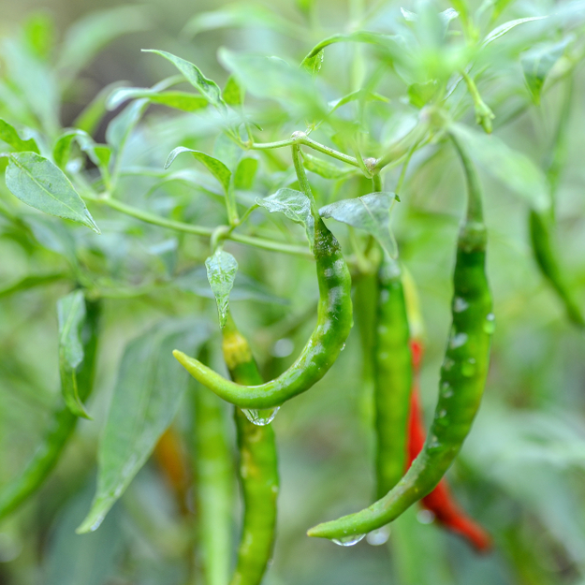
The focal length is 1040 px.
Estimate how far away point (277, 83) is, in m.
0.188
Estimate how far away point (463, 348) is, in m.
0.226
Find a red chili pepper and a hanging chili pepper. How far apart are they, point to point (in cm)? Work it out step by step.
Red chili pepper: at (441, 490), depth ≈ 27.3 cm
Hanging chili pepper: at (453, 374), depth ≈ 22.6 cm
Difference across the image ≈ 3.4 cm
Depth difference = 27.3 − 22.6 = 4.7 cm
Straight-line distance = √(difference across the image² + depth difference²) = √(3.4² + 4.7²) = 5.8 cm
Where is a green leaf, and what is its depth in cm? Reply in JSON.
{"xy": [141, 409], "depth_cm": 23.7}
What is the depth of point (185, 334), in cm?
25.3
